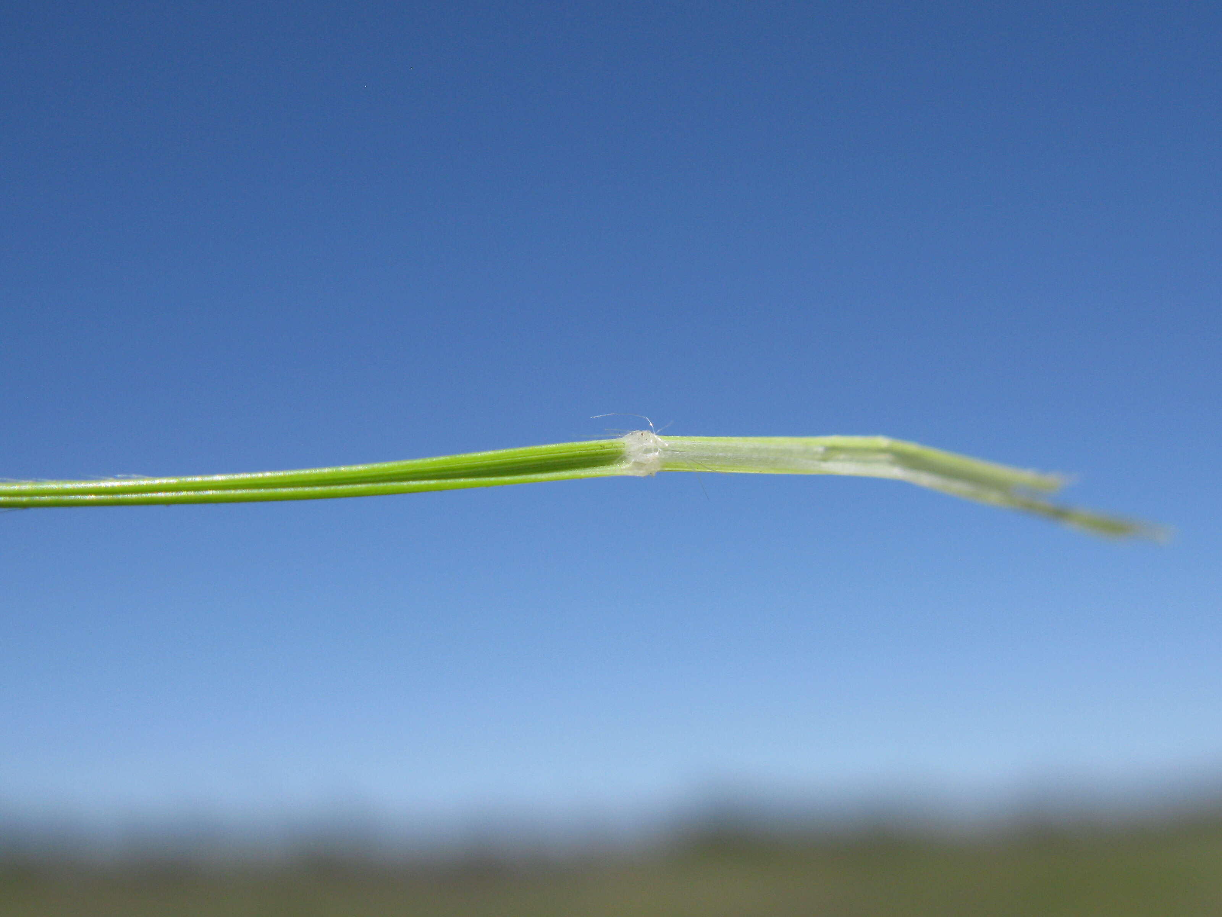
Let me know the length of the pale whitish sheath located at (874, 464). ~27 millimetres
I'm curious how wide the pale whitish sheath located at (874, 464) is. ~2 millimetres
Camera distance of the pale whitish sheath located at (874, 464)? ~50 millimetres
